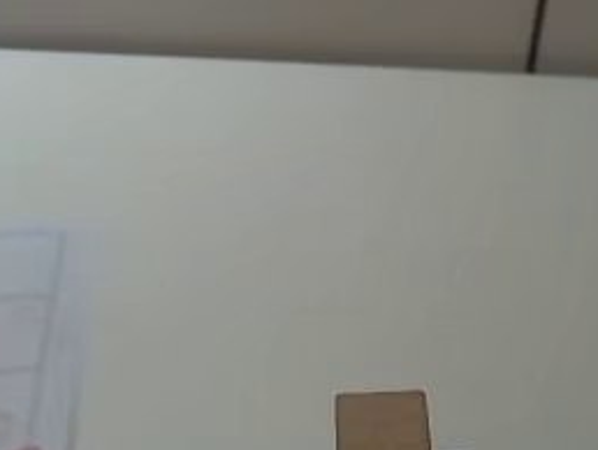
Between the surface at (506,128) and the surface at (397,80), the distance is 52mm.
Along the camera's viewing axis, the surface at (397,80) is 387mm out.
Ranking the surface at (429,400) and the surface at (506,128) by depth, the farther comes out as the surface at (506,128).
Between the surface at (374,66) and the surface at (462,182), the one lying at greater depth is the surface at (374,66).
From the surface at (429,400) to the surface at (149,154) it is 149mm.
